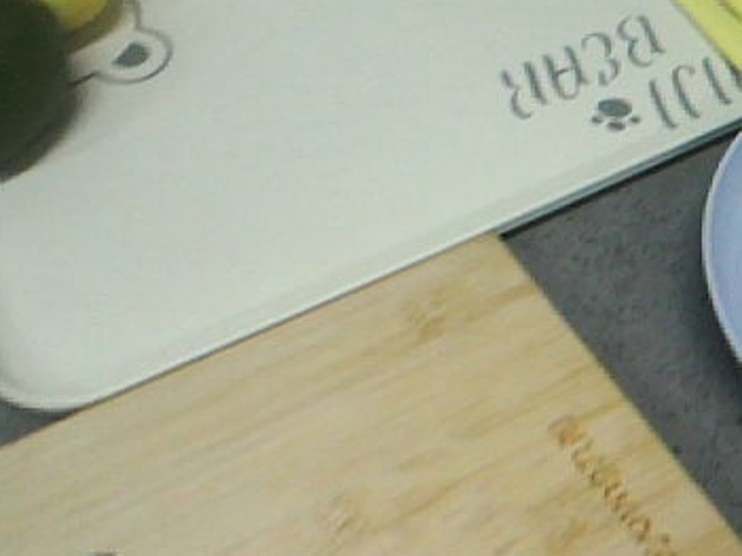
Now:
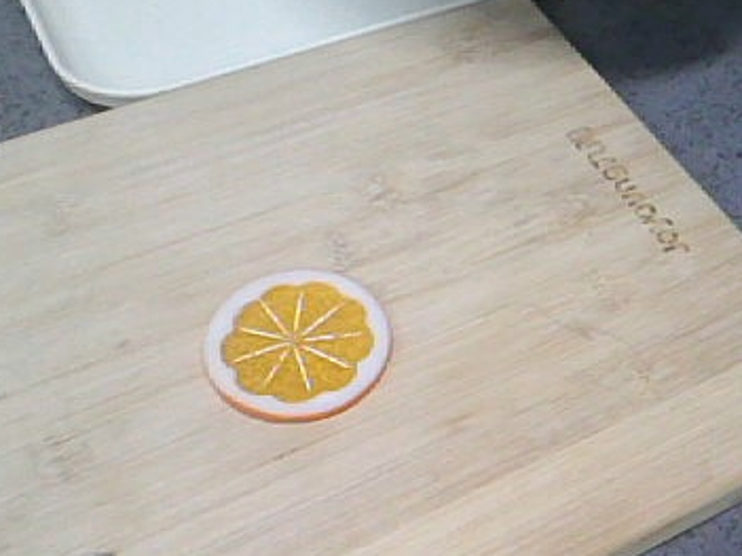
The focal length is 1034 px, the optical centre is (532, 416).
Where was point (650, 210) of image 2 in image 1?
[644, 524]
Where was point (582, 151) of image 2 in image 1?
[566, 448]
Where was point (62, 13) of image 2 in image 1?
out of view
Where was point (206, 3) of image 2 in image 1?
[151, 258]
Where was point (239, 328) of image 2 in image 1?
out of view
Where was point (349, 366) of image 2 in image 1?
out of view
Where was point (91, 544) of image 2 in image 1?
out of view
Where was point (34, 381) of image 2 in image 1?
out of view
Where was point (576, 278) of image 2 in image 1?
out of view
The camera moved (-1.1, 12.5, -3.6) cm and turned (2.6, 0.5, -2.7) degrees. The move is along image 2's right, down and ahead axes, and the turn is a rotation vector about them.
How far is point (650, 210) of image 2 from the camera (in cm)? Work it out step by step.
Same point in image 1: (644, 524)
Lens distortion: small
Without the rotation = (644, 524) rotated by (-2.6, -0.5, 2.7) degrees = (629, 577)
Shift in y = 577 - 210 = 367 px
Pixels from centre = 577 - 416 = 161 px
Depth = (focal length × move down - pixels from centre × move ahead) / shift = (1034 × 12.5 - 161 × (-3.6)) / 367 = (12925 - (-579.6)) / 367 = 13504.6 / 367 = 36.8 cm
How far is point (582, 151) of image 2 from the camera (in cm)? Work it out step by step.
Same point in image 1: (566, 448)
Lens distortion: small
Without the rotation = (566, 448) rotated by (-2.6, -0.5, 2.7) degrees = (554, 496)
Shift in y = 496 - 151 = 345 px
Pixels from centre = 496 - 416 = 80 px
Depth = (focal length × move down - pixels from centre × move ahead) / shift = (1034 × 12.5 - 80 × (-3.6)) / 345 = (12925 - (-288)) / 345 = 13213 / 345 = 38.3 cm
